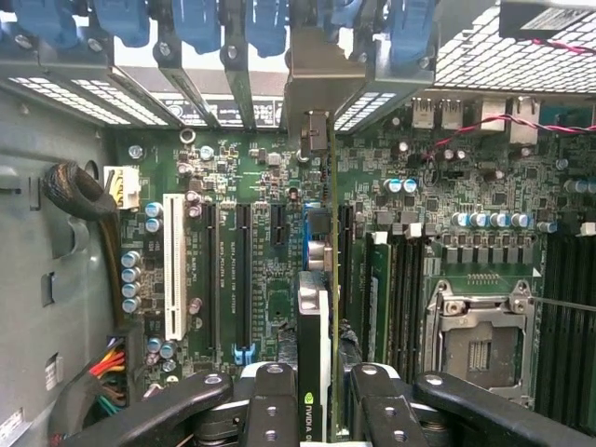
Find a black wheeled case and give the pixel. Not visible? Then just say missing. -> missing
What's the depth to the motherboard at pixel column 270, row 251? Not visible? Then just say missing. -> 22.9 cm
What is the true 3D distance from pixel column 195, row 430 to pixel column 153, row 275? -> 14.8 cm
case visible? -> Yes
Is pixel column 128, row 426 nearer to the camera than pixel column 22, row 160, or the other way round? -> Pixel column 128, row 426
